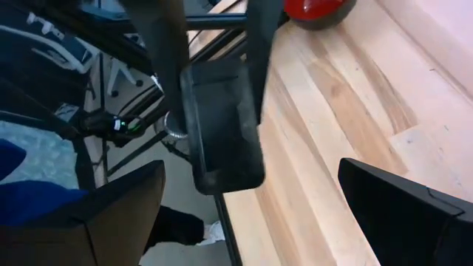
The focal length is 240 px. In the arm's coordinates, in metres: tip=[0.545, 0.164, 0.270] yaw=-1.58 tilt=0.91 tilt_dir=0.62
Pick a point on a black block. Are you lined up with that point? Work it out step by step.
Black block: at (221, 126)
Spot straight below the gripper: (258, 172)
Error right in the picture ~ -0.004 m
Error up in the picture ~ 0.016 m
Picture right, in the arm's axes = (cos(yaw), sin(yaw)) = (cos(-1.58), sin(-1.58)) = (-0.009, -1.000)
Picture up, in the arm's axes = (-sin(yaw), cos(yaw)) = (1.000, -0.009)
Move = error right * picture right + error up * picture up = -0.004 * (-0.009, -1.000) + 0.016 * (1.000, -0.009) = (0.016, 0.004) m
Target = tip + move = (0.545, 0.164) + (0.016, 0.004) = (0.561, 0.168) m
Length of the move = sqrt(0.016**2 + 0.004**2) = 0.016 m
Lined up (within 0.02 m)? 0.016 < 0.02, so yes
